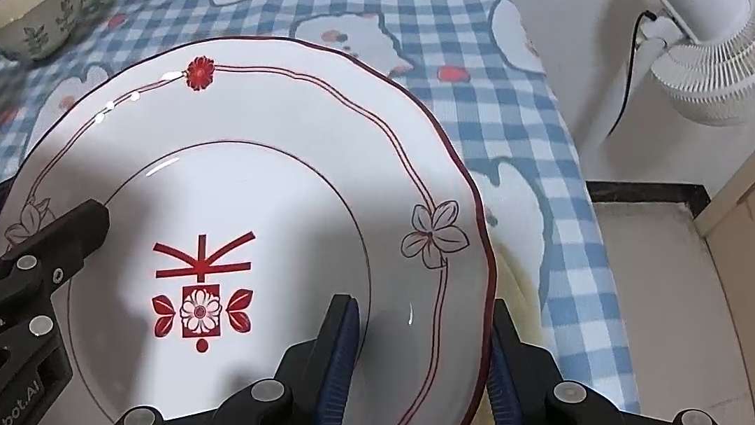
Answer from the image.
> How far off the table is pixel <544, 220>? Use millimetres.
0 millimetres.
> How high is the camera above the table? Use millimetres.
186 millimetres.
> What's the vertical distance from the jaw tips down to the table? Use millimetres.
59 millimetres.
